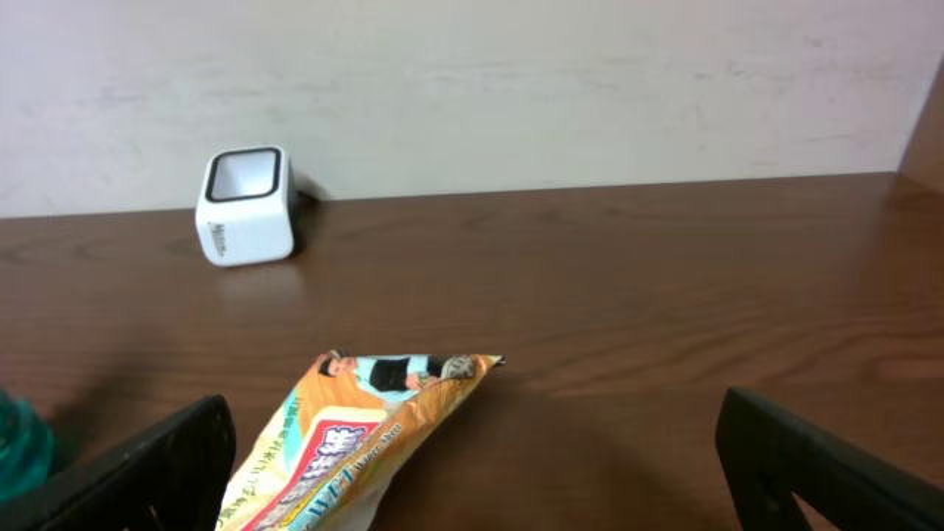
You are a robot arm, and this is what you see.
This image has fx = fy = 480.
The distance separating the yellow packet at (369, 403) from the fingertips is seventeen centimetres.
